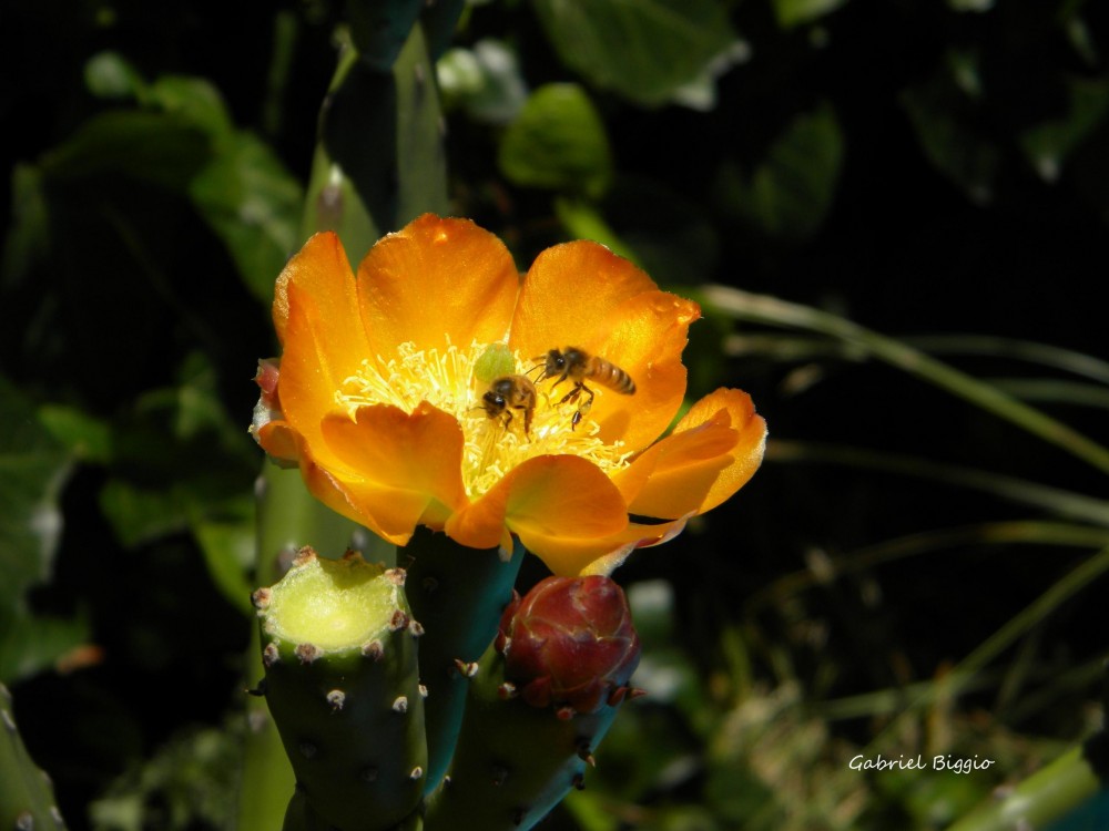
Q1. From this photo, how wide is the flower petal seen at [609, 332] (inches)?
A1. Roughly 1.1in.

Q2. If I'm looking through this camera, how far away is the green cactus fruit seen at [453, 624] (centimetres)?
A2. Roughly 23.2cm.

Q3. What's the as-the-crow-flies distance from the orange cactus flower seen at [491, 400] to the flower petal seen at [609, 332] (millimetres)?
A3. Roughly 21mm.

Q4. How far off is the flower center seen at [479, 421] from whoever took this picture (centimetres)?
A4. Roughly 26.4cm.

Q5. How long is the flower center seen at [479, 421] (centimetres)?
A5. Roughly 4.0cm.

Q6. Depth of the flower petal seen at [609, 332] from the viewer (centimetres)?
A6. Roughly 24.3cm.

